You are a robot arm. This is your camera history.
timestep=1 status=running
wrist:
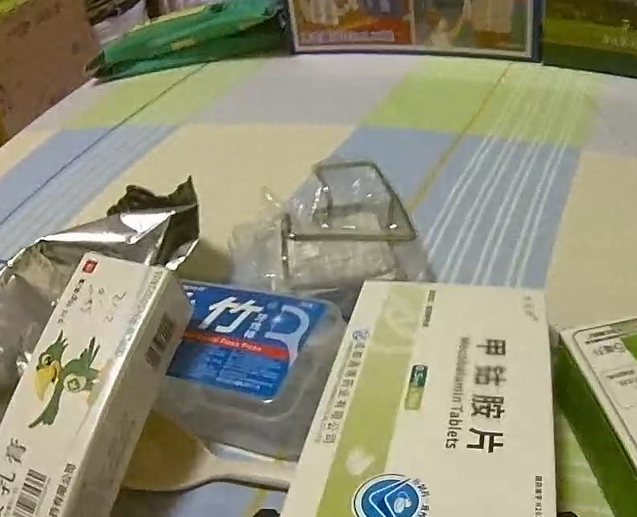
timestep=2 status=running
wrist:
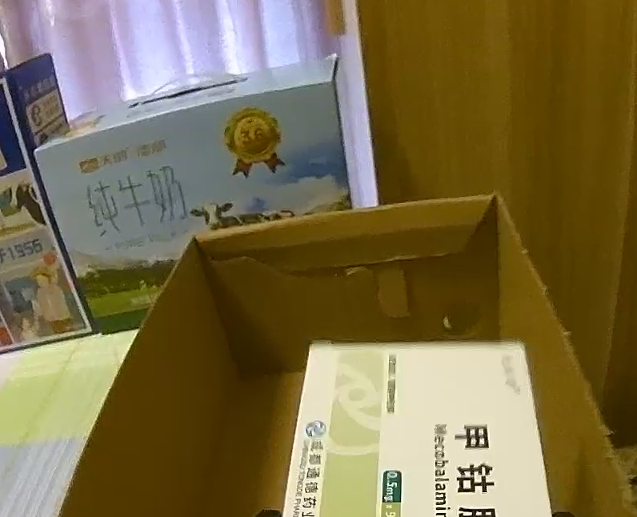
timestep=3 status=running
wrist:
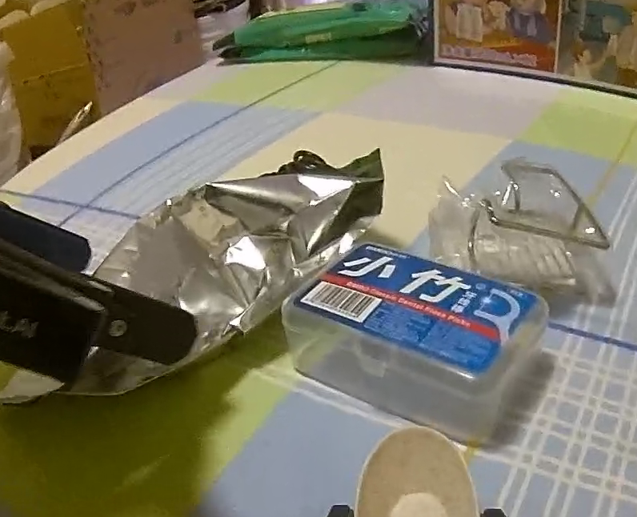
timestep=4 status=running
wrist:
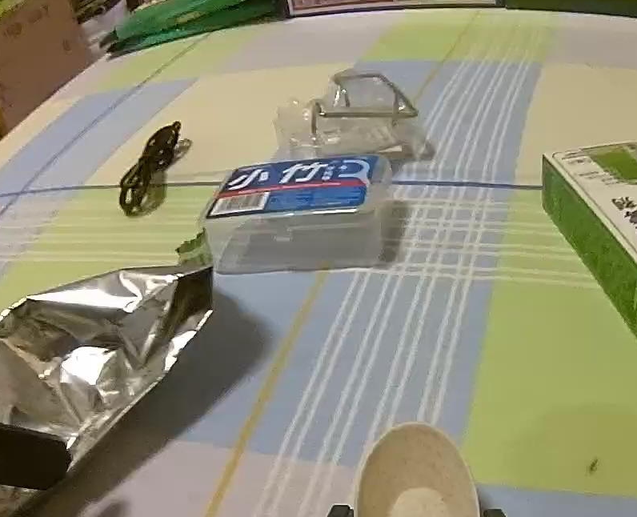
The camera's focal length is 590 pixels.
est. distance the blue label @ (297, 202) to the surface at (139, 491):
13.5 cm
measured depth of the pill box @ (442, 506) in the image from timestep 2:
12.4 cm
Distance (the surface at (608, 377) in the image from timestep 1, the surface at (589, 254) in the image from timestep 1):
10.4 cm
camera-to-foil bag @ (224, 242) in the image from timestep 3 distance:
24.0 cm
